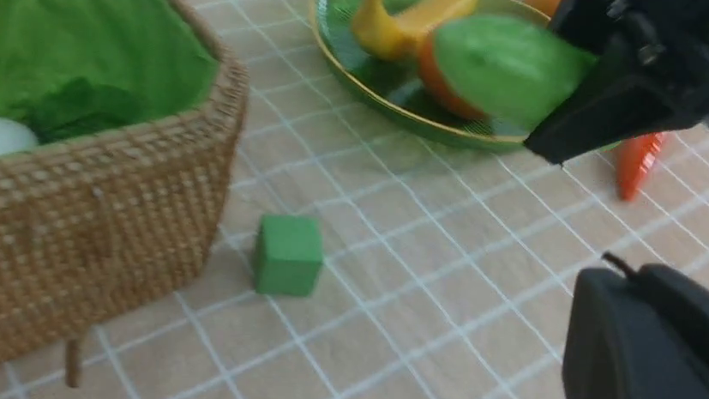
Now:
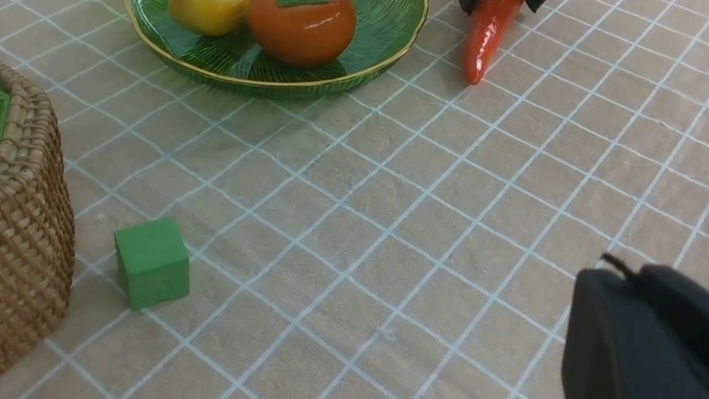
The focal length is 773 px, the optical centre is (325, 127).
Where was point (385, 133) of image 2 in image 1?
[524, 205]
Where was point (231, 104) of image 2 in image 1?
[383, 129]
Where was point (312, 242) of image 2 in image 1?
[434, 288]
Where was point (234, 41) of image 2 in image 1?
[395, 71]
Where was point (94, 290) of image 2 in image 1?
[228, 262]
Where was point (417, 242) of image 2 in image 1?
[537, 324]
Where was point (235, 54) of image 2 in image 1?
[394, 83]
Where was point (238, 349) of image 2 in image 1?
[345, 366]
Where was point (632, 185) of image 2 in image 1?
out of view
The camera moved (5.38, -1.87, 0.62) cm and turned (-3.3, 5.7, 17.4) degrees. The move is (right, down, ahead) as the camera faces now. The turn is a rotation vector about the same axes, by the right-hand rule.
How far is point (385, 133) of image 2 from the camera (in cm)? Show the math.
In image 1: (524, 205)
Lens distortion: small
Corrected for the turn = (524, 205) rotated by (3.3, -5.7, -17.4) degrees = (452, 110)
Parallax in x = 452 - 385 = 67 px
Pixels from centre = 452 - 325 = 127 px
Depth = (focal length * move right - pixels from centre * move ahead) / parallax = (773 * 5.38 - 127 * 0.62) / 67 = (4158.74 - 78.74) / 67 = 4080 / 67 = 60.9 cm
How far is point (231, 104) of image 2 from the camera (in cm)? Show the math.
In image 1: (383, 129)
Lens distortion: small
Corrected for the turn = (383, 129) rotated by (3.3, -5.7, -17.4) degrees = (298, 79)
Parallax in x = 298 - 231 = 67 px
Pixels from centre = 298 - 325 = -27 px
Depth = (focal length * move right - pixels from centre * move ahead) / parallax = (773 * 5.38 - (-27) * 0.62) / 67 = (4158.74 - (-16.74)) / 67 = 4175.48 / 67 = 62.3 cm
